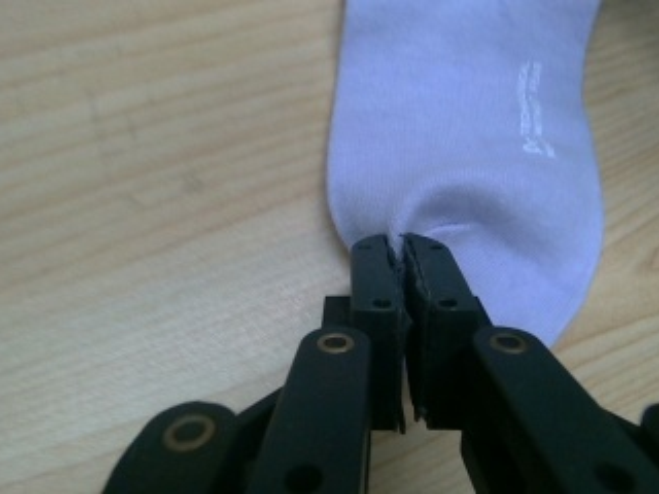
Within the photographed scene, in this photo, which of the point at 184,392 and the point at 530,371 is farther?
the point at 184,392

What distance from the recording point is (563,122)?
0.134m

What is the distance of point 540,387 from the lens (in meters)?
0.059

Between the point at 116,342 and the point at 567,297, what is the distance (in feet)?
0.360

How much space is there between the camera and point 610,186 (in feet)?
0.446

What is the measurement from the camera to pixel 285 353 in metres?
0.113

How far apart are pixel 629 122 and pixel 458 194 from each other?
8.7 cm

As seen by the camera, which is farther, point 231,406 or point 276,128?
point 276,128

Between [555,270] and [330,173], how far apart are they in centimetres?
6.2

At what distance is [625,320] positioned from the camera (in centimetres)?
12.1

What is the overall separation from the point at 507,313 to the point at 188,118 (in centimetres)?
10.4

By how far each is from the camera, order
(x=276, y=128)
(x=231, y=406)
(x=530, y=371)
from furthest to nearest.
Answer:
(x=276, y=128) → (x=231, y=406) → (x=530, y=371)

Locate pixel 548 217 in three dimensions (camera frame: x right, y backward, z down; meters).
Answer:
(0.053, -0.106, -0.007)

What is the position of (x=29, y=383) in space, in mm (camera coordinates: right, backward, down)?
(-70, -107, 32)

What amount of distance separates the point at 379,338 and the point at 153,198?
0.265ft

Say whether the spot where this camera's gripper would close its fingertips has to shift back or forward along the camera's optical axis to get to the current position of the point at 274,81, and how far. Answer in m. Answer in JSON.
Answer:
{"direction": "forward", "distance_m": 0.029}

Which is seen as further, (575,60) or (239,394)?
(575,60)

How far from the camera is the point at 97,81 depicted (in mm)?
137

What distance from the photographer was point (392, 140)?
4.64 inches

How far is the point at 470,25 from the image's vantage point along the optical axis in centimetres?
14.6

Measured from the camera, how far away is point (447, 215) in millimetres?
107

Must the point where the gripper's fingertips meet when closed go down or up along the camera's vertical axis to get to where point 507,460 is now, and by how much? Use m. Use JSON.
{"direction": "down", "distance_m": 0.022}

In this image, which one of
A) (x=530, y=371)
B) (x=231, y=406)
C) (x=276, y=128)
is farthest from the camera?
(x=276, y=128)

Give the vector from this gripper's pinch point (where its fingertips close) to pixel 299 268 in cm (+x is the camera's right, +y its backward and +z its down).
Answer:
(-2.3, -0.8, -0.2)

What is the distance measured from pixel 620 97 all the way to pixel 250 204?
5.15 inches

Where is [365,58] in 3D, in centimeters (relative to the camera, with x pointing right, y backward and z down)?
(1.2, -14.2, -6.0)

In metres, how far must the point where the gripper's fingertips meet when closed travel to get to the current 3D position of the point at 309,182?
0.037
